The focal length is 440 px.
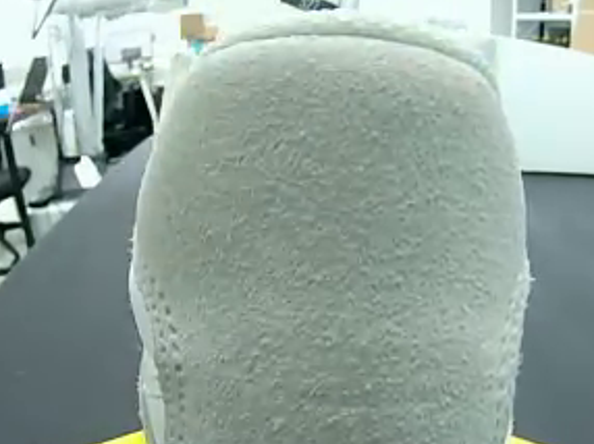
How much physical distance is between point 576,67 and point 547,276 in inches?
11.62

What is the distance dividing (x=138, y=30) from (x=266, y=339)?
15.514ft

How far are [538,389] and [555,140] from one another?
14.25 inches

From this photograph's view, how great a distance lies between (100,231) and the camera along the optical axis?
306 millimetres

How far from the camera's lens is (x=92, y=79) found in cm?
200.0

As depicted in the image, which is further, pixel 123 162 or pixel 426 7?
pixel 426 7

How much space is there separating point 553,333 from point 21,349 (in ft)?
0.840

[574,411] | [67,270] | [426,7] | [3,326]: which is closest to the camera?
[574,411]

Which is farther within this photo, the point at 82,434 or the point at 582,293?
the point at 582,293

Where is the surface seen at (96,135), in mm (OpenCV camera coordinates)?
(-996, -451, 2015)

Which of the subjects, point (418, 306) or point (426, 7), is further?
point (426, 7)

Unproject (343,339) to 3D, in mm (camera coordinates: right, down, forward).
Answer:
(6, 15, 55)

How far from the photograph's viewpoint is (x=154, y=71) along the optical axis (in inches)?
157.86

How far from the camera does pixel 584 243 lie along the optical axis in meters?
0.267

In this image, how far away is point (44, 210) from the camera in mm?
1706

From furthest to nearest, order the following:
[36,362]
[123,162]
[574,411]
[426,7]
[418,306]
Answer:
[426,7], [123,162], [36,362], [574,411], [418,306]

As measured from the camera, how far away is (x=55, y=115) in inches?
77.63

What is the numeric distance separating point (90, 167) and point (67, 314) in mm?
1829

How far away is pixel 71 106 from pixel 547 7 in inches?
187.24

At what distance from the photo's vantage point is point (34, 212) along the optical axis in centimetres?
170.7

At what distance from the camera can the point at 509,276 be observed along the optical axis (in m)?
0.059

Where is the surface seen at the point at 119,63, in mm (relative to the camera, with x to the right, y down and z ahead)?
(-1822, -1671, 4077)

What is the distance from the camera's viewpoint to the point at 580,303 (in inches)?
7.77
